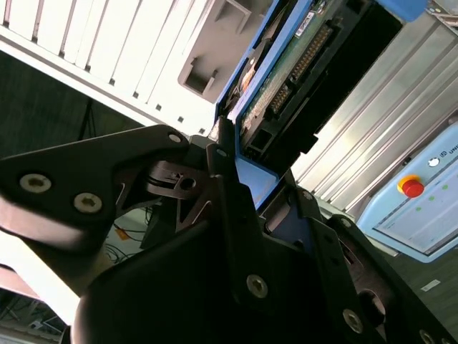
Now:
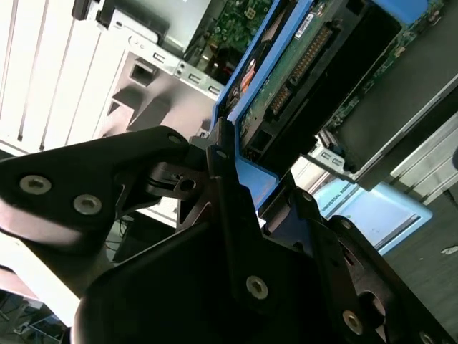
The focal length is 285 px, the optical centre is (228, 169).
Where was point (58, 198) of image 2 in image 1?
on the gripper
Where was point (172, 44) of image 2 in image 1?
out of view
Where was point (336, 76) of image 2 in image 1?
moved
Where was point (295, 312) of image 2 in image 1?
on the gripper
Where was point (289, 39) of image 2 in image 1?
moved
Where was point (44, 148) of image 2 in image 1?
[115, 80]
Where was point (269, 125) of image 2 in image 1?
moved
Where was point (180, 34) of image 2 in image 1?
out of view
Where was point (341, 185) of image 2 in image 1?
out of view
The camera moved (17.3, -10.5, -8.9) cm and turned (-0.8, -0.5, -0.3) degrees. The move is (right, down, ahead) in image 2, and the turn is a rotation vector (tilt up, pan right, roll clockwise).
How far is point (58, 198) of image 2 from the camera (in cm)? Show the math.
Match in image 1: it moves with the camera, so can't triangulate
Estimated depth ≈ 6.8 cm
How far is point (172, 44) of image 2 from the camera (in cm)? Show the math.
Match in image 1: out of view, so can't triangulate
Estimated depth ≈ 27.1 cm
